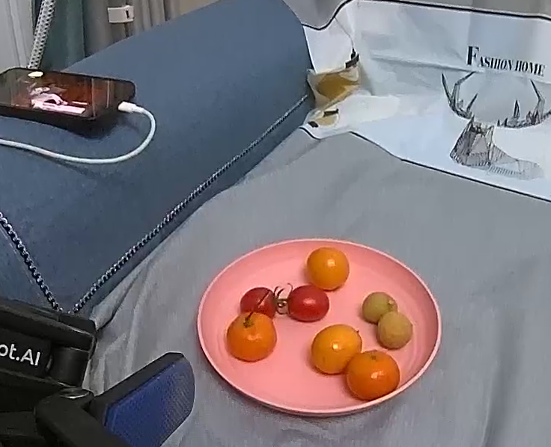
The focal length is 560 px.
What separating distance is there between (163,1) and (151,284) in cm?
89.1

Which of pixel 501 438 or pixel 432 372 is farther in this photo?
pixel 432 372

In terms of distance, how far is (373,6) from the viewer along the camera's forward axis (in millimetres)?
778

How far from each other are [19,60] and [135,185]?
894 mm

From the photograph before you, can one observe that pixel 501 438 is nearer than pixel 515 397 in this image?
Yes

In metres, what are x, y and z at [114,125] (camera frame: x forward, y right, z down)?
(0.489, -0.148, -0.087)

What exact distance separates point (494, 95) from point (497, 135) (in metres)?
0.069

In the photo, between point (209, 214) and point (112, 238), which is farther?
point (209, 214)

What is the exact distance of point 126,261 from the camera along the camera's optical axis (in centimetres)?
51.0

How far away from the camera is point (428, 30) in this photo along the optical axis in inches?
30.31

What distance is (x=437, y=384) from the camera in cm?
41.8

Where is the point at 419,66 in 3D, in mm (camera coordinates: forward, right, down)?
(804, 212, -239)

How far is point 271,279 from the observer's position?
1.691ft

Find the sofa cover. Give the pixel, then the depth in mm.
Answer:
(494, 439), 367 mm

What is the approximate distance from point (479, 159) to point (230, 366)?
44.2 centimetres

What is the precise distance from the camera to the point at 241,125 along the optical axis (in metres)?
0.655

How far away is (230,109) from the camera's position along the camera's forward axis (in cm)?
62.8

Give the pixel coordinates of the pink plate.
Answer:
(232, 364)

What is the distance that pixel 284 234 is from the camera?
0.578 metres
